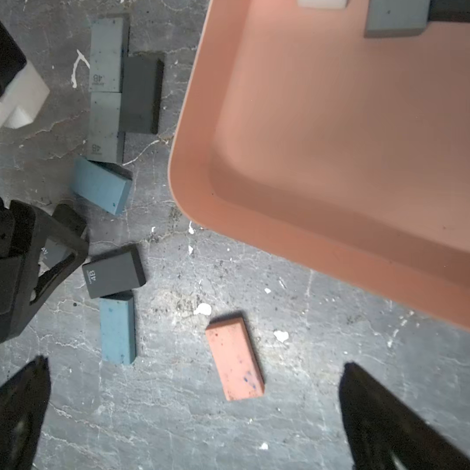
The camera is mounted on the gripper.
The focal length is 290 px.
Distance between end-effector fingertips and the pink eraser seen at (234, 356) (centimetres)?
10.1
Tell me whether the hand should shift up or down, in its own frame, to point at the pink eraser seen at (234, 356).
down
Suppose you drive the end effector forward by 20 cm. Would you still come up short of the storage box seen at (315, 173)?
no
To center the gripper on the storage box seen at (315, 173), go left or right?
right
